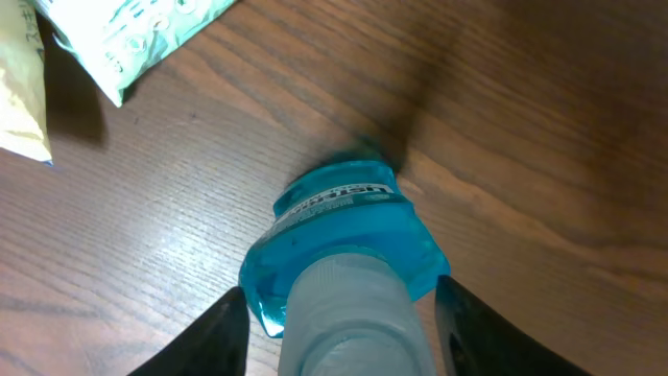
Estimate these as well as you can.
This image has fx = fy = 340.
Along the approach direction, how far is the snack bag at (24, 140) past the fingertips (centimetres)? Answer in a sentence.
The approach depth from the fingertips to the snack bag at (24, 140) is about 10.5 centimeters.
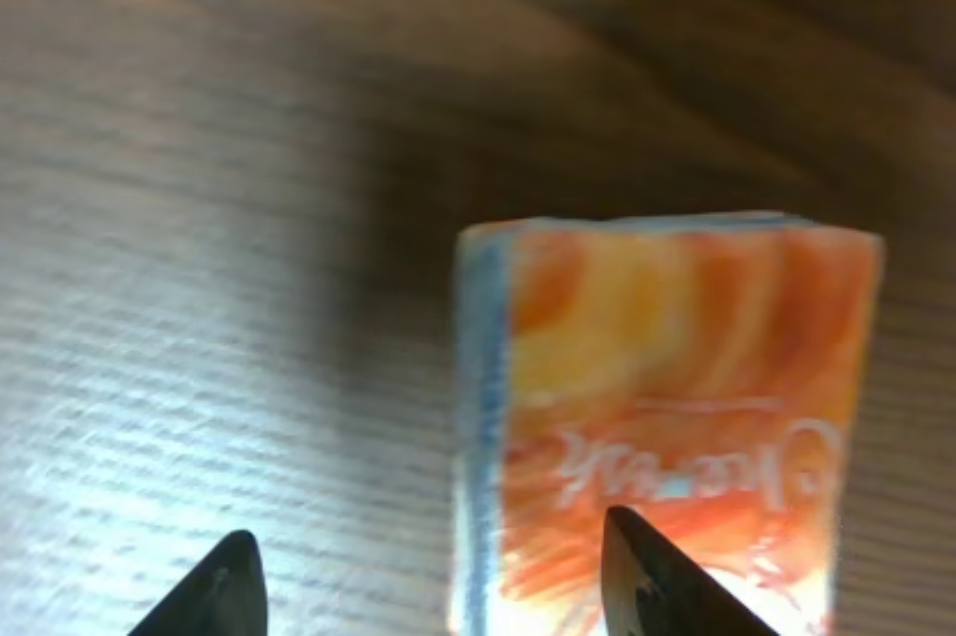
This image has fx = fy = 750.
Along the approach direction, how far is the crinkled orange-and-white plastic packet at (662, 330) past the fingertips (centimetres)? Answer in a sentence.
The approach depth from the fingertips to the crinkled orange-and-white plastic packet at (662, 330) is about 2.4 centimeters.
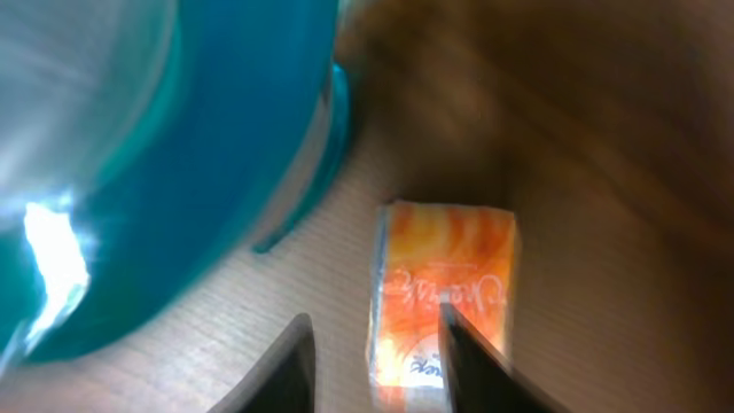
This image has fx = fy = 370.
Along the approach direction, how far is the crinkled orange-and-white plastic packet at (444, 256) past the fingertips (centimetres)? Answer in a sentence.
The approach depth from the fingertips to the crinkled orange-and-white plastic packet at (444, 256) is about 5.0 centimeters.
